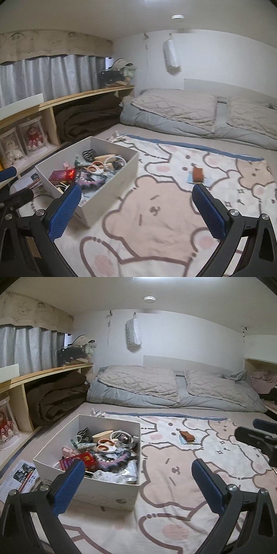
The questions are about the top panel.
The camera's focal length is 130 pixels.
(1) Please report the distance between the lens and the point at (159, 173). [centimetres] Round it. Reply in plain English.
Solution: From where the picture was taken, the point at (159, 173) is about 52 centimetres away.
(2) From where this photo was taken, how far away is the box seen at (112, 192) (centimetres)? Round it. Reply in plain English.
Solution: The box seen at (112, 192) is at a depth of 37 centimetres.
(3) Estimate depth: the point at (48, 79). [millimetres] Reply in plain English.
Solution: The distance from the camera to the point at (48, 79) is 811 millimetres.
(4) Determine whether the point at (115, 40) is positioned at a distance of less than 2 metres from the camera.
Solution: yes
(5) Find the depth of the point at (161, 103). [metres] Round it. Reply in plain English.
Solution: Relative to the camera, the point at (161, 103) sits at a depth of 1.01 metres.
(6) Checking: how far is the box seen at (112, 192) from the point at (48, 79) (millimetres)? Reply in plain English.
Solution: Straight-line distance, the box seen at (112, 192) to the point at (48, 79): 1021 millimetres.
